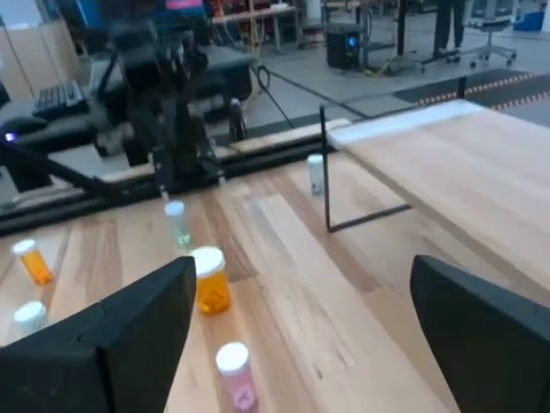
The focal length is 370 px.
The spot at (295, 18) lies at roughly 523.4 centimeters from the camera.
A string stretched from the spot at (455, 20) to the spot at (369, 364) would measure 480.4 centimeters.
In terms of distance to the camera, between the spot at (191, 262) and the spot at (455, 20) the larger belongs to the spot at (455, 20).
The depth of the spot at (369, 364) is 34.2 centimeters.
When the spot at (528, 95) and the spot at (299, 288) are compared by camera distance, the farther is the spot at (528, 95).
The spot at (123, 311) sits 6.9 centimeters from the camera.
